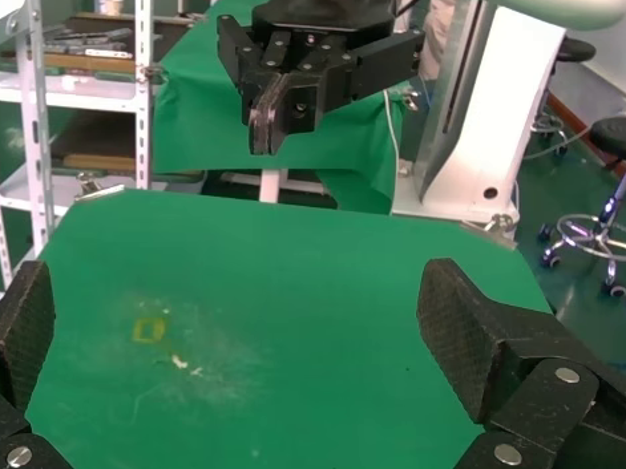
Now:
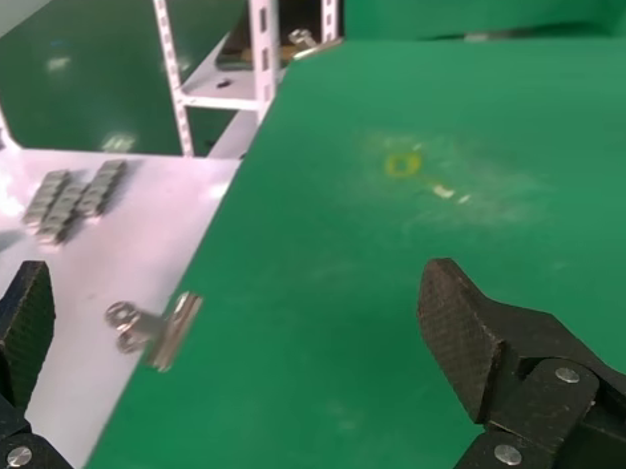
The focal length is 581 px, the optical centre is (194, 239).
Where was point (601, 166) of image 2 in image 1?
[315, 341]
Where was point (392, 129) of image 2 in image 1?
[148, 289]
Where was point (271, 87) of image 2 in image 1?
[46, 232]
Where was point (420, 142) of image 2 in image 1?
[170, 306]
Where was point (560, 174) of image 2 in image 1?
[281, 347]
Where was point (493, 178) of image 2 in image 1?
[225, 349]
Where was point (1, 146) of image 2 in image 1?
out of view
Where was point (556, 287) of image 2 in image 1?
out of view
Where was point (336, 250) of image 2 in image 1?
[67, 427]
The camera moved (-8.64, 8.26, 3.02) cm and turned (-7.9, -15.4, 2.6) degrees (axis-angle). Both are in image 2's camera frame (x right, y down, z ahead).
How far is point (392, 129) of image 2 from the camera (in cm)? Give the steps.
Match in image 1: (148, 289)
Lens distortion: small
Without the rotation = (148, 289) rotated by (7.9, 15.4, -2.6) degrees = (306, 207)
Disparity in x = 306 - 392 = -86 px
Pixels from centre = 306 - 194 = 112 px
Depth = (focal length * move right - pixels from centre * move ahead) / disparity = (581 * (-8.64) - 112 * 3.02) / (-86) = (-5019.84 - 338.24) / (-86) = -5358.08 / (-86) = 62.3 cm
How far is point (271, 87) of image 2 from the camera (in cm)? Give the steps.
Match in image 1: (46, 232)
Lens distortion: small
Without the rotation = (46, 232) rotated by (7.9, 15.4, -2.6) degrees = (203, 155)
Disparity in x = 203 - 271 = -68 px
Pixels from centre = 203 - 194 = 9 px
Depth = (focal length * move right - pixels from centre * move ahead) / disparity = (581 * (-8.64) - 9 * 3.02) / (-68) = (-5019.84 - 27.18) / (-68) = -5047.02 / (-68) = 74.2 cm
